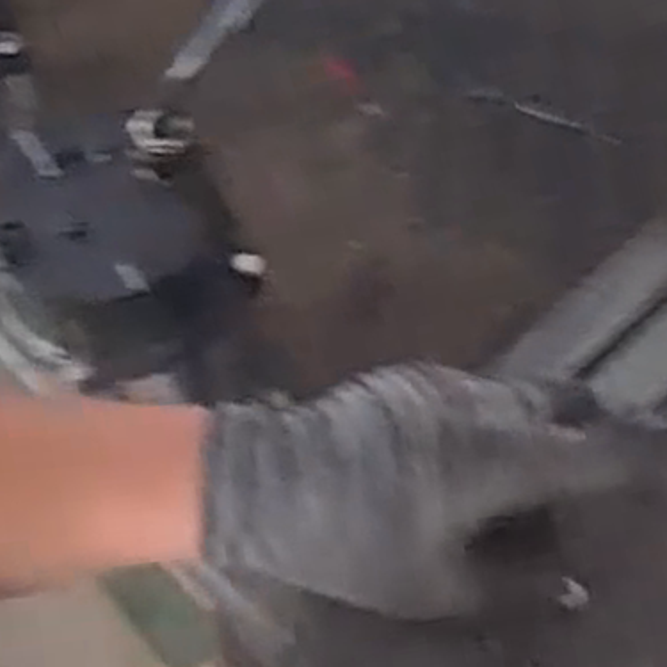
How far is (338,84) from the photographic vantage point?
0.989 metres

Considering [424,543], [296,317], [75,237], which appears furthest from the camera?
[296,317]

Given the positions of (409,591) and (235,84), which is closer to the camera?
(409,591)

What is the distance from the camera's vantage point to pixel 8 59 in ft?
2.444

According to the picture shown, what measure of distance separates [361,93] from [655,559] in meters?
0.392

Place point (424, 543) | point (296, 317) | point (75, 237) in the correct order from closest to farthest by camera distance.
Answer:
point (424, 543) → point (75, 237) → point (296, 317)

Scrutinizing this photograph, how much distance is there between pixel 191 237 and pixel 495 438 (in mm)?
192

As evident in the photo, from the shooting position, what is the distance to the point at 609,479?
50.1cm

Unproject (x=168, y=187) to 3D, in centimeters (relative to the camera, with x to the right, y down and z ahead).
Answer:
(-7.6, -6.8, 64.2)

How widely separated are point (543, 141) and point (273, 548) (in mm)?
519

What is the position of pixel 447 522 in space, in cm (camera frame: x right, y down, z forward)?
(4.2, 7.0, 50.0)

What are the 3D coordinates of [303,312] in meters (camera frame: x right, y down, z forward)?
(-0.020, -0.014, 0.910)

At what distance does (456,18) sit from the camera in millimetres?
988

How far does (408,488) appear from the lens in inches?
19.79

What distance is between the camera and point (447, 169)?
95.5 cm

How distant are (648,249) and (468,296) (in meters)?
0.130

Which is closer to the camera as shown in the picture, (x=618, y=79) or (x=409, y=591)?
(x=409, y=591)

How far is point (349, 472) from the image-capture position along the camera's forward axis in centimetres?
51.0

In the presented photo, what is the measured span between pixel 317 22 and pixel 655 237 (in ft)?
0.980

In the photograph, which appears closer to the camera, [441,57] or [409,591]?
[409,591]

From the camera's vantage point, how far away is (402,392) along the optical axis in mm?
539

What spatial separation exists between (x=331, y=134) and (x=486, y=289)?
16.6 centimetres

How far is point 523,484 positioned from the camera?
1.649ft
